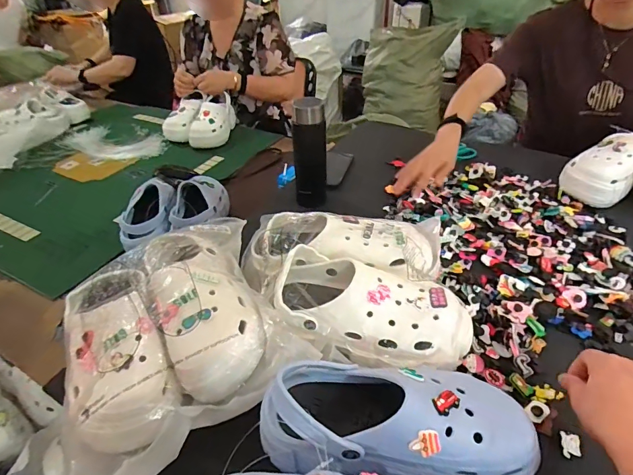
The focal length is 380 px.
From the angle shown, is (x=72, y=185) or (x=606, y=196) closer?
(x=606, y=196)

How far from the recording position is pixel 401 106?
2.396m

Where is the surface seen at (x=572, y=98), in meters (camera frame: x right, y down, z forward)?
(0.620, -0.337, 0.913)

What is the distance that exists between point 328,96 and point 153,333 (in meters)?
2.557

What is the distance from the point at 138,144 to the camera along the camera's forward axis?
48.41 inches

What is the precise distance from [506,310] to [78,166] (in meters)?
1.188

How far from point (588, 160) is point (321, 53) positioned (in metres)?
2.263

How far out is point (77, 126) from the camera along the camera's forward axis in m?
1.371

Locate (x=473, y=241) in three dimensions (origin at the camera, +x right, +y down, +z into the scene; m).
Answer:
(0.273, 0.008, 0.654)

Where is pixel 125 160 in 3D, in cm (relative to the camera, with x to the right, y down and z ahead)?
(-59.9, -24.1, 117.7)

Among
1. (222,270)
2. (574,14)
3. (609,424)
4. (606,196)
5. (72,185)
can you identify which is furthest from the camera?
(72,185)

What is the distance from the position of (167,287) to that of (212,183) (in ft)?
1.716

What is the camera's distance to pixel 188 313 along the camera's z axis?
1.439 ft

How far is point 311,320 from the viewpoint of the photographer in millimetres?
453

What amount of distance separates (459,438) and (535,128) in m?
0.935

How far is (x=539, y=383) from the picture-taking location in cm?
45.6

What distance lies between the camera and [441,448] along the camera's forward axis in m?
0.319

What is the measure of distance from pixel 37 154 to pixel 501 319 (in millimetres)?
1360

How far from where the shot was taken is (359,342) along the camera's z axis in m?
0.440

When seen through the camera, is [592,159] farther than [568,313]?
Yes

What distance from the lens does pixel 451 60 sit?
238.7 cm

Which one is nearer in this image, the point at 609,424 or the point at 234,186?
the point at 609,424

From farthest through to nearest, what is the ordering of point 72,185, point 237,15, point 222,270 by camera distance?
point 237,15 > point 72,185 > point 222,270
